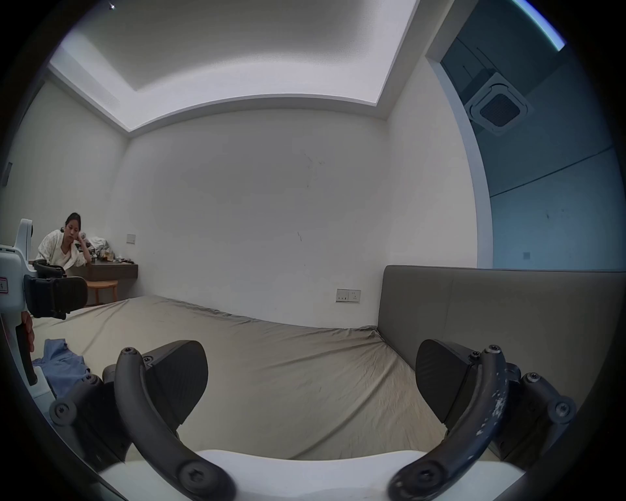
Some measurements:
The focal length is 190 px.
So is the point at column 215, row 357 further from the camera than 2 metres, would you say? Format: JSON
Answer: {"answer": false}
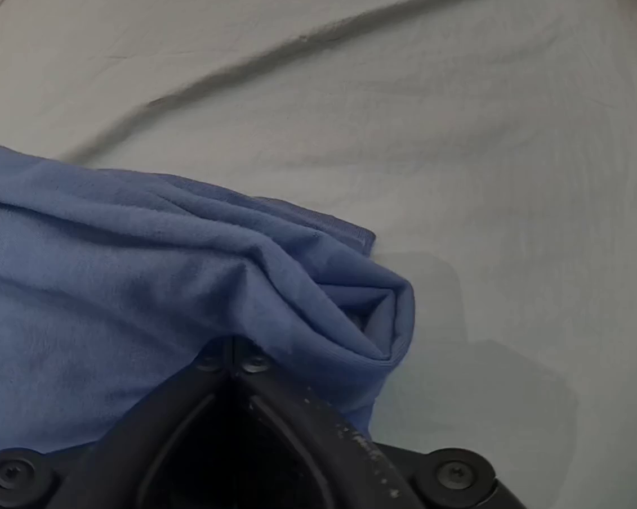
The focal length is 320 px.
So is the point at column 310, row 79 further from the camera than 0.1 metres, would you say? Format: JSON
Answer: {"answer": true}
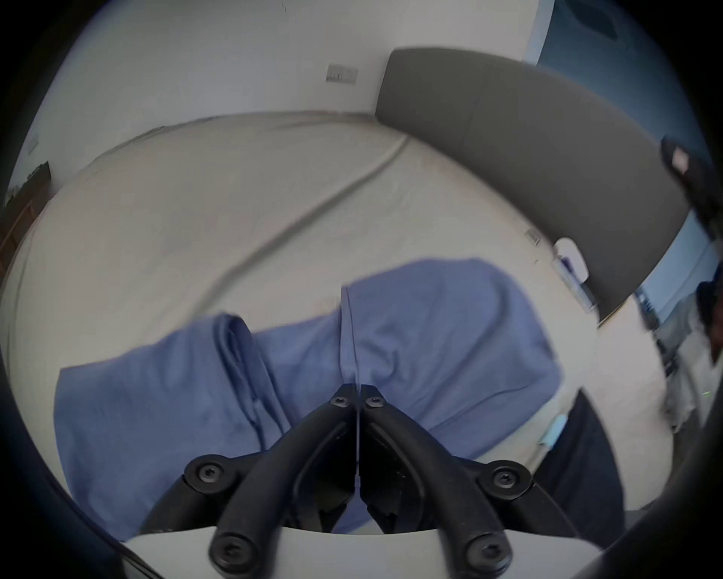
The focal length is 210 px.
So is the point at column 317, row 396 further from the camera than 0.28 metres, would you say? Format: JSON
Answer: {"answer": false}
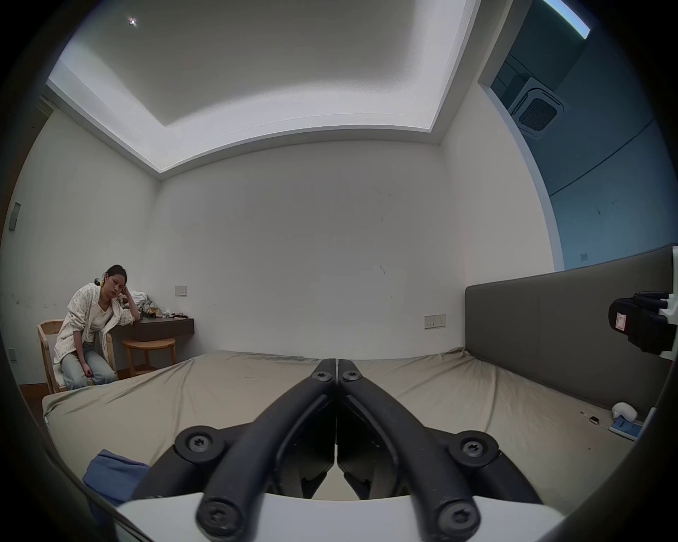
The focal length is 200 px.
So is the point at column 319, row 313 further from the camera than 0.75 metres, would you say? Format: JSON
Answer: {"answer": true}
